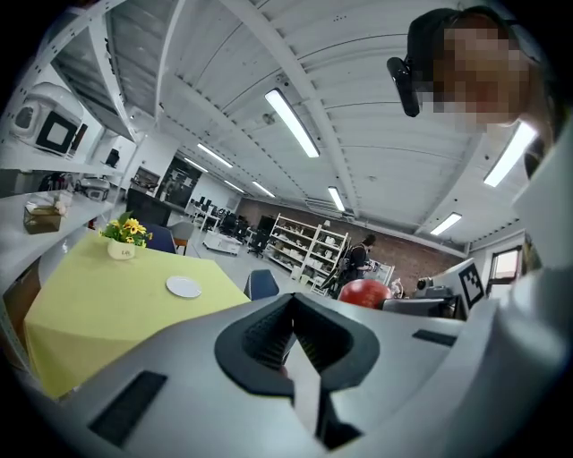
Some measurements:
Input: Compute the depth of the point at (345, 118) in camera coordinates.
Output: 1.52 metres.
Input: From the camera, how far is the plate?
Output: 0.46 metres.
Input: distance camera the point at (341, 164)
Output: 2.35 metres.
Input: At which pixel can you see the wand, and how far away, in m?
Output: No wand visible.
